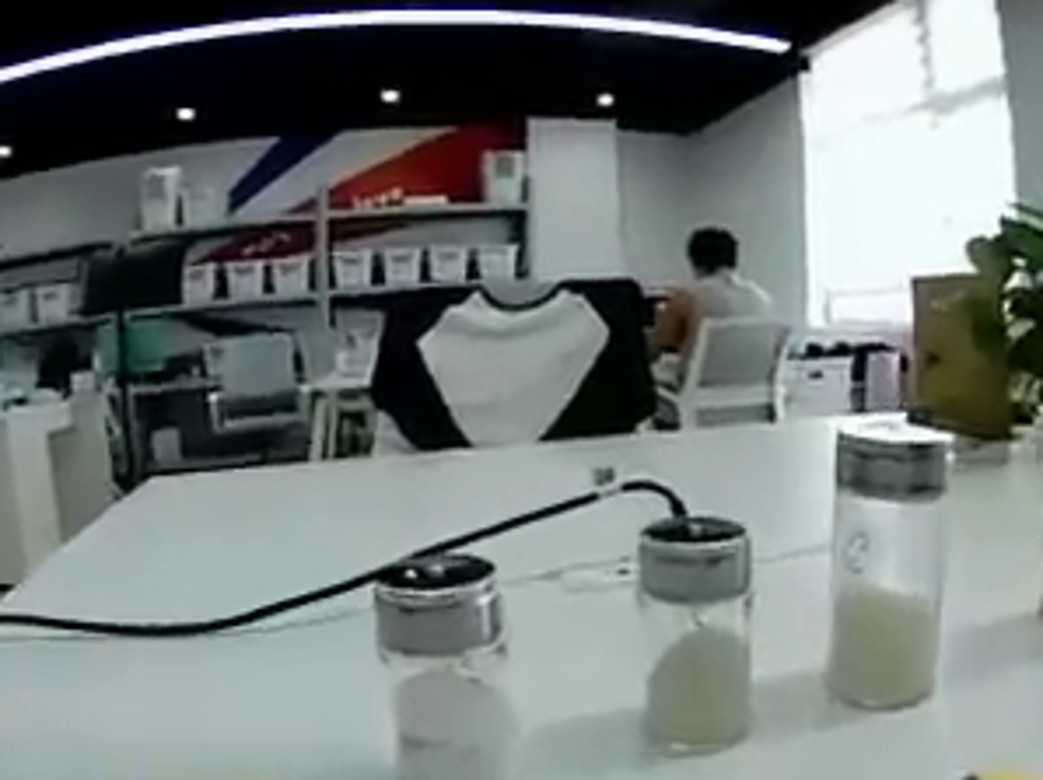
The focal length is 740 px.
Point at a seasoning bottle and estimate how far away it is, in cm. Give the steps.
Position in the image: (698, 592)
Endpoints: (649, 634), (747, 634)
Apparent span = 747 - 649 = 98 px
True span ≈ 3.8 cm
Depth = focal length * true span / apparent span = 740 * 3.8 / 98 = 28.7 cm
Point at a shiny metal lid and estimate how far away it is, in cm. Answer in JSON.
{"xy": [901, 463], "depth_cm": 28.9}
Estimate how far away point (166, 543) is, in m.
0.576
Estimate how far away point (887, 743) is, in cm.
28.1
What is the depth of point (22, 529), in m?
2.262
